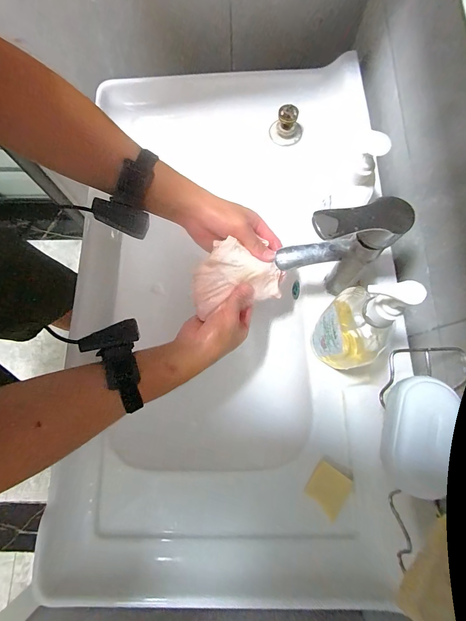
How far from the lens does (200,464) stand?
423 mm

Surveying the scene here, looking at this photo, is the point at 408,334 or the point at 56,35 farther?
the point at 56,35

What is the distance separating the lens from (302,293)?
0.49 meters

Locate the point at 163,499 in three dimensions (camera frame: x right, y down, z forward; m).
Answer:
(-0.095, 0.258, 0.405)

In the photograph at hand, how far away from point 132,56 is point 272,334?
610 millimetres

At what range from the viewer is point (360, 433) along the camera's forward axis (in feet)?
1.32

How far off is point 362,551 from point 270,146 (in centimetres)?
66.6

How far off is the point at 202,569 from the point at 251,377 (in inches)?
10.46

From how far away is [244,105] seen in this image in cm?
57.0

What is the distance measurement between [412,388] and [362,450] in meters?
0.17

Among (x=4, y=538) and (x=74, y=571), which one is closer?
(x=74, y=571)

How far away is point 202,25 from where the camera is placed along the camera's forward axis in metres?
0.56

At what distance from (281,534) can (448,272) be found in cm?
37.4

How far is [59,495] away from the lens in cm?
39.6

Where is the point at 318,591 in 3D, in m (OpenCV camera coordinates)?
(0.098, 0.324, 0.342)

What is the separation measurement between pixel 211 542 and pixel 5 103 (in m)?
0.54

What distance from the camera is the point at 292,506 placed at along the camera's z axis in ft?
1.27

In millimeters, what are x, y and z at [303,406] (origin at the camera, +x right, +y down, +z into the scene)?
(105, 143, 446)

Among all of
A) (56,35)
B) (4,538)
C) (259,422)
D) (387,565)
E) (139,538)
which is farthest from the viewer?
(4,538)

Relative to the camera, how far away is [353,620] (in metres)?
0.52

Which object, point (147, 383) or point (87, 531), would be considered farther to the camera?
point (87, 531)

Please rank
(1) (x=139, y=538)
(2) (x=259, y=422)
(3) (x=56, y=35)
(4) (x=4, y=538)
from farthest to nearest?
(4) (x=4, y=538)
(3) (x=56, y=35)
(2) (x=259, y=422)
(1) (x=139, y=538)

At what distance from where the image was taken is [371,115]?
1.625ft
